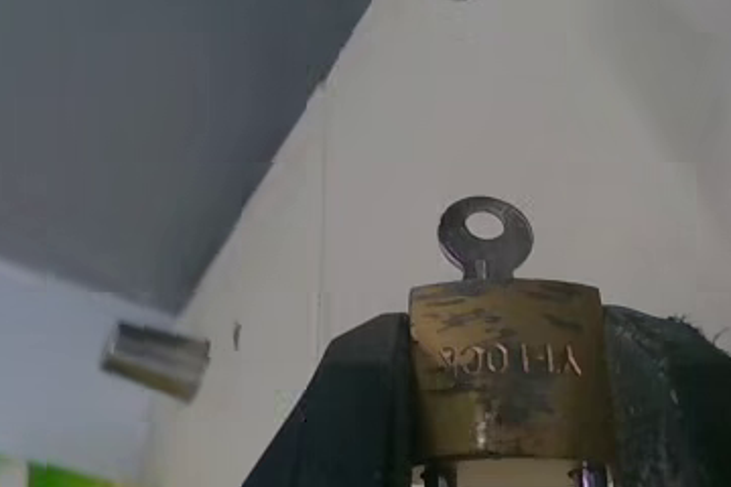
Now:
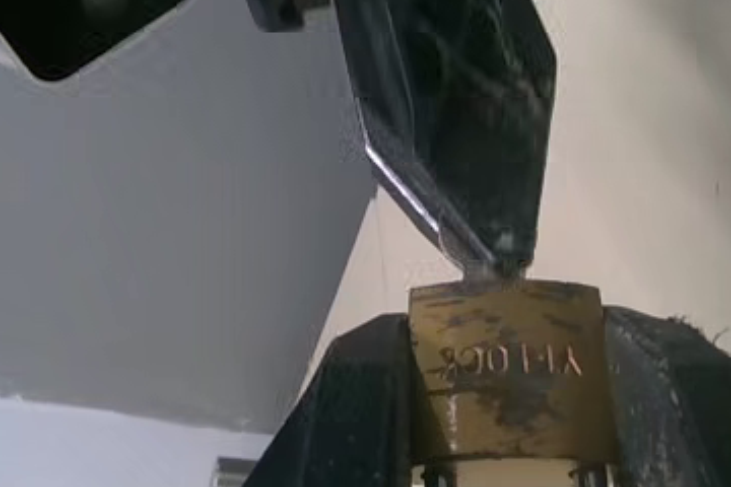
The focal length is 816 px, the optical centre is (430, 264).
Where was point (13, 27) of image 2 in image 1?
moved
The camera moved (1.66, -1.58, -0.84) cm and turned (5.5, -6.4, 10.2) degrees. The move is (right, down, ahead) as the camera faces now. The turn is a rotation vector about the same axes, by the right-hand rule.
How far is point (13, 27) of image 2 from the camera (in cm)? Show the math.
Same point in image 1: it moved, so can't triangulate
Estimated depth ≈ 14.4 cm
